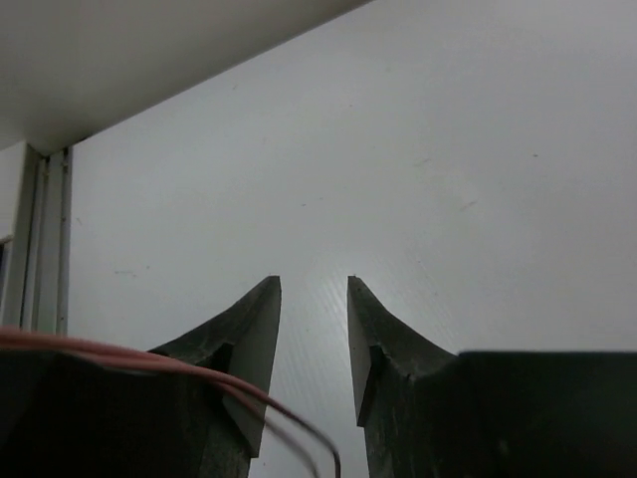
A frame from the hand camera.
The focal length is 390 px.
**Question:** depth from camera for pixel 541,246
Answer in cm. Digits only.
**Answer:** 29.6

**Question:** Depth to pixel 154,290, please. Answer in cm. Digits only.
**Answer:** 36.4

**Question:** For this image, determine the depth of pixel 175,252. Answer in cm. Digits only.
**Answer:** 38.4

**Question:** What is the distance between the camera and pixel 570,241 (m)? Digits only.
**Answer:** 0.292

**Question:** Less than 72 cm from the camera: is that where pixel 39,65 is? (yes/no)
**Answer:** yes

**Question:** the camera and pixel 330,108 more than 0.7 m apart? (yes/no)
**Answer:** no

